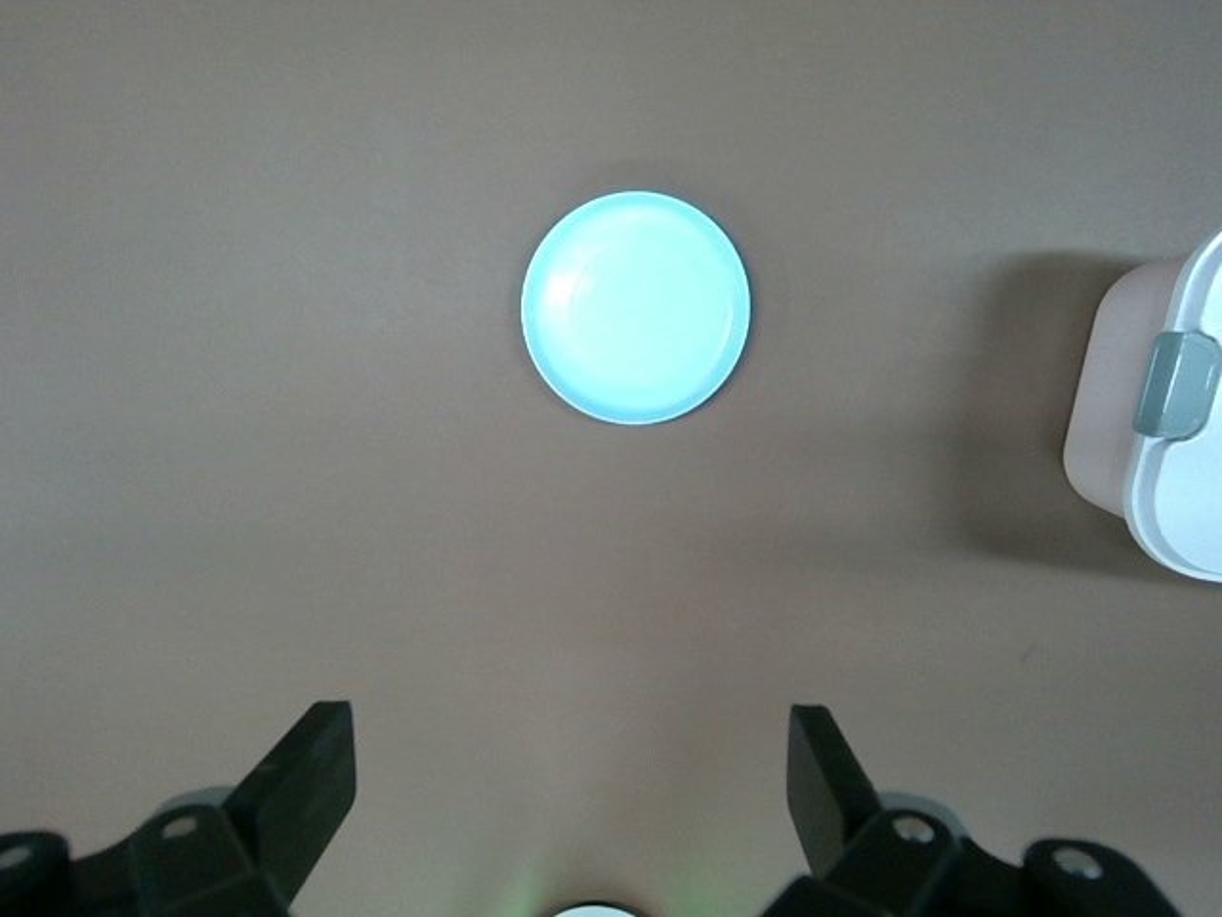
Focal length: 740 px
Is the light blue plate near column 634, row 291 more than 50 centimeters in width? No
